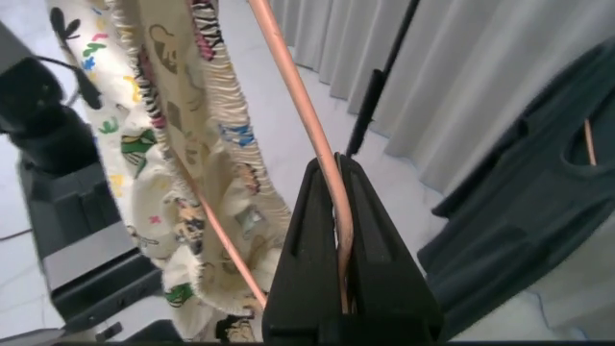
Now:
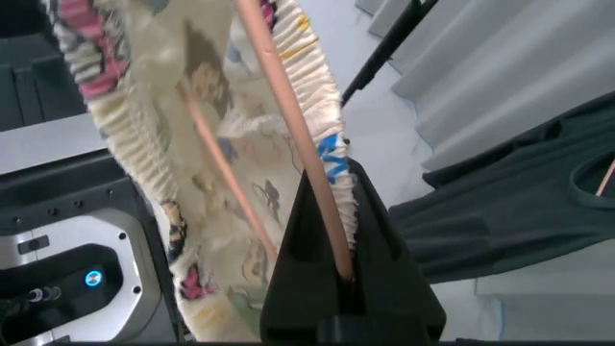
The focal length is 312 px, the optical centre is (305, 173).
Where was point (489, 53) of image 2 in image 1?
[456, 97]
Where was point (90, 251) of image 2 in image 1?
[156, 330]
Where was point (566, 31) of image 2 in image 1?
[509, 61]
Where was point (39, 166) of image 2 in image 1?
[107, 263]
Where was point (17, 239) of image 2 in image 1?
[95, 331]
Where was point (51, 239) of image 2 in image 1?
[123, 324]
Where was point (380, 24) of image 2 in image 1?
[356, 103]
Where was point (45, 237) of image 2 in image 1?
[118, 324]
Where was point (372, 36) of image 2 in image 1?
[352, 114]
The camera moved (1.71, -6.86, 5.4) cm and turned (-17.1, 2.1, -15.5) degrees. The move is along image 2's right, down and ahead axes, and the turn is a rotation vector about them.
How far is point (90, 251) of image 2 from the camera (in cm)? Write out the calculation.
Same point in image 1: (156, 330)
Lens distortion: small
Without the rotation = (156, 330) rotated by (17.1, -2.1, 15.5) degrees = (132, 186)
Shift in y = 186 − 251 = -65 px
Pixels from centre = 186 − 173 = 13 px
Depth = (focal length × move down − pixels from centre × move ahead) ÷ shift = (312 × (-6.86) − 13 × 5.4) ÷ (-65) = (-2140.32 − 70.2) ÷ (-65) = -2210.52 ÷ (-65) = 34.0 cm
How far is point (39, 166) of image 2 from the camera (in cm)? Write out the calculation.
Same point in image 1: (107, 263)
Lens distortion: small
Without the rotation = (107, 263) rotated by (17.1, -2.1, 15.5) degrees = (89, 112)
Shift in y = 112 − 166 = -54 px
Pixels from centre = 112 − 173 = -61 px
Depth = (focal length × move down − pixels from centre × move ahead) ÷ shift = (312 × (-6.86) − (-61) × 5.4) ÷ (-54) = (-2140.32 − (-329.4)) ÷ (-54) = -1810.92 ÷ (-54) = 33.5 cm
